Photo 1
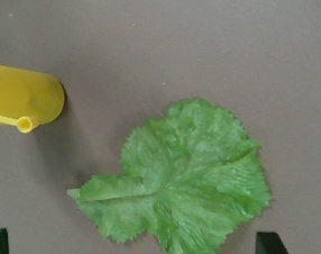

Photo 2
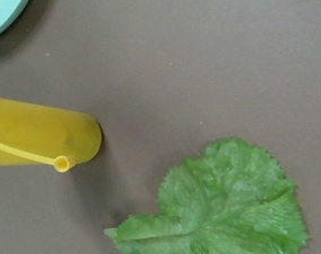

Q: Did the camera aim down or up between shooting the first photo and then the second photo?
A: Up.
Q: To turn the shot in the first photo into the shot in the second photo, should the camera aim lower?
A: No.
